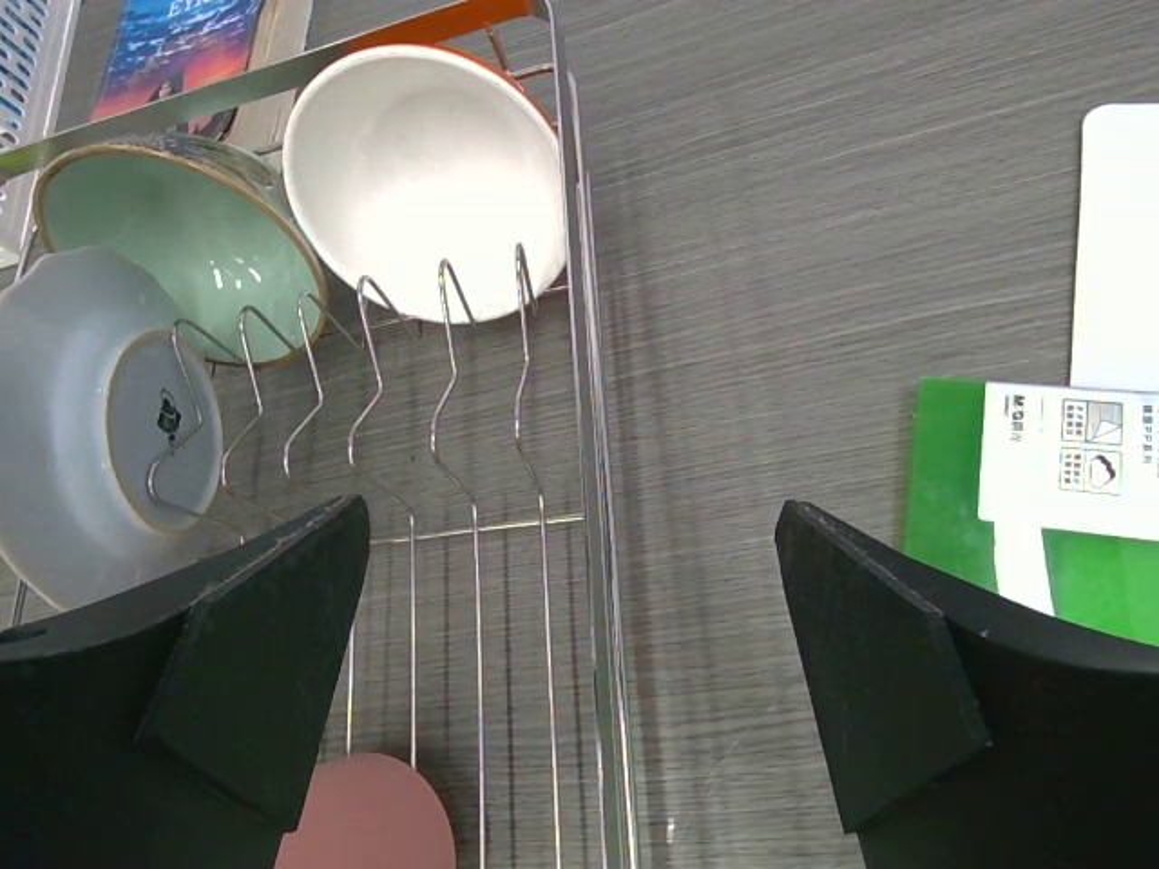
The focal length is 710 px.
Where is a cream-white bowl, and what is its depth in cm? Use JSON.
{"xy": [421, 158], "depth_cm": 27.9}
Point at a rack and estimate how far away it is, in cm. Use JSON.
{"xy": [509, 520], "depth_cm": 32.4}
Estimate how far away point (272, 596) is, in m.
0.104
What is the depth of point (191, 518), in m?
0.291
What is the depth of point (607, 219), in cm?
35.9
